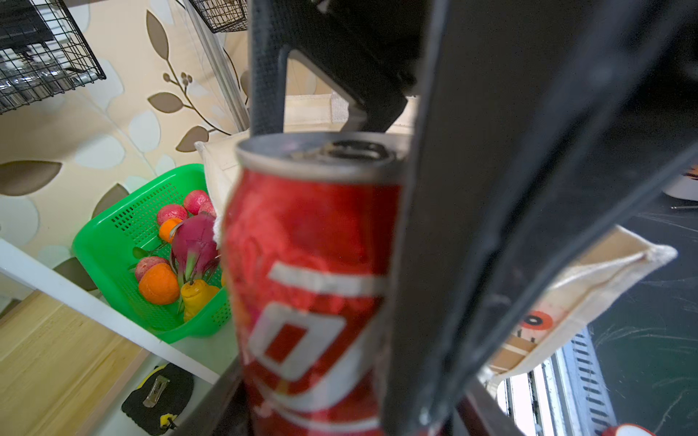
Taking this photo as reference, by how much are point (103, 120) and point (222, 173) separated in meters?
0.48

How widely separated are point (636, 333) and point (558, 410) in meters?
0.17

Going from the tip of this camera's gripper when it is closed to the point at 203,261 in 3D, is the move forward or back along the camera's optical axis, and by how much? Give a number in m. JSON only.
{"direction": "forward", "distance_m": 0.347}

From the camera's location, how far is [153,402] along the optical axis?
12.71 inches

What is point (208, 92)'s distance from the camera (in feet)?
2.27

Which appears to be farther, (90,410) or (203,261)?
(203,261)

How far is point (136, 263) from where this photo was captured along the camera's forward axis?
513mm

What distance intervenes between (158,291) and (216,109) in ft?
1.73

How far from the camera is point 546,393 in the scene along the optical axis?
0.31 m

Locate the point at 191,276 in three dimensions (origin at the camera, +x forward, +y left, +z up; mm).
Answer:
(427, 276, -95)

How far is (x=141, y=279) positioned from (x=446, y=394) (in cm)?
53.1

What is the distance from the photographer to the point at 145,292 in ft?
1.33

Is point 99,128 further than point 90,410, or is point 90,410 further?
point 99,128

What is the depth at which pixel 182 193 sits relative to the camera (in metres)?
0.59

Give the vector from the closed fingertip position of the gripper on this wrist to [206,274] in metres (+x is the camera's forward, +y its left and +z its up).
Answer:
(0.356, 0.262, -0.047)

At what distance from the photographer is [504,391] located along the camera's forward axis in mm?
317

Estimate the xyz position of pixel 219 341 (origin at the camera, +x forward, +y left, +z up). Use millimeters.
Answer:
(398, 212, -188)

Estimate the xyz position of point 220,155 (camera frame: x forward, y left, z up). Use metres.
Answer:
(0.216, 0.114, 0.052)

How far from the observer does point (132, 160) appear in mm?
538

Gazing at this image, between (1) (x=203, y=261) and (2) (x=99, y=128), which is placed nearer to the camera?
(1) (x=203, y=261)

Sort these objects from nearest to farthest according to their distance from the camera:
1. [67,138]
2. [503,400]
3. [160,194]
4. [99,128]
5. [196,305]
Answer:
[503,400] → [196,305] → [67,138] → [99,128] → [160,194]

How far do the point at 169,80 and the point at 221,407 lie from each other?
2.473 ft

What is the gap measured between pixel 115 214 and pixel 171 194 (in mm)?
107

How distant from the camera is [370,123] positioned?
98 mm

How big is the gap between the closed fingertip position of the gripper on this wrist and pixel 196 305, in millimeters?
366

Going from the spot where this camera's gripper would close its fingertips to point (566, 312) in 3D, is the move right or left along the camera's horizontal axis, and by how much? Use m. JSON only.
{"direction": "right", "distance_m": 0.147}

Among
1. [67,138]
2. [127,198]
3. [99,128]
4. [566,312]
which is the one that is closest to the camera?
[566,312]
